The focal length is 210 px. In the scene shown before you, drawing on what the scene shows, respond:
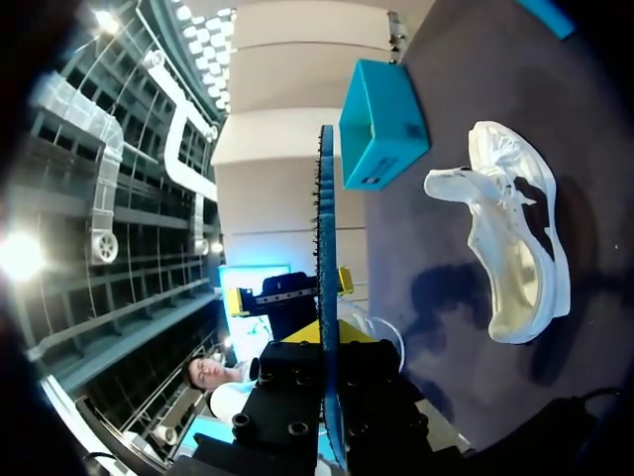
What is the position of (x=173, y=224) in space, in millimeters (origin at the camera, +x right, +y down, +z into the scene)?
(-4869, -605, 5135)

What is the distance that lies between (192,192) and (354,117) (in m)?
7.033

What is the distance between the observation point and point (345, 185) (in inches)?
28.40

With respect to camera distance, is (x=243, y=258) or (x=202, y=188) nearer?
(x=243, y=258)

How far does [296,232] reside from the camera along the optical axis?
2.001 meters

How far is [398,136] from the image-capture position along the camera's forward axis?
15.54 inches

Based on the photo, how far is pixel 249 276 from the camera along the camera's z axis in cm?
167.0

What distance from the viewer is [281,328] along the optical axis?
249 mm

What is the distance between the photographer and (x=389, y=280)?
2.357ft

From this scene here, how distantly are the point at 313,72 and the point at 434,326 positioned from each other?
7.314ft

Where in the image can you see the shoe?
(515, 239)

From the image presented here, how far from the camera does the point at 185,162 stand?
4.838 metres

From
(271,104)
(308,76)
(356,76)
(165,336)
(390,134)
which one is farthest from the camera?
(165,336)

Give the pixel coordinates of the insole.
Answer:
(325, 249)

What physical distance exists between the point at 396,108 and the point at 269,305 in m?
0.484

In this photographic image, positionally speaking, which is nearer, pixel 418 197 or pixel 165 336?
pixel 418 197

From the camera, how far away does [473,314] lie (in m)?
0.303

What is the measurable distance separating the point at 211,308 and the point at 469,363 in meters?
8.239

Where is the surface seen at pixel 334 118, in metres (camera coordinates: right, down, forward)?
(0.036, -1.263, 1.835)
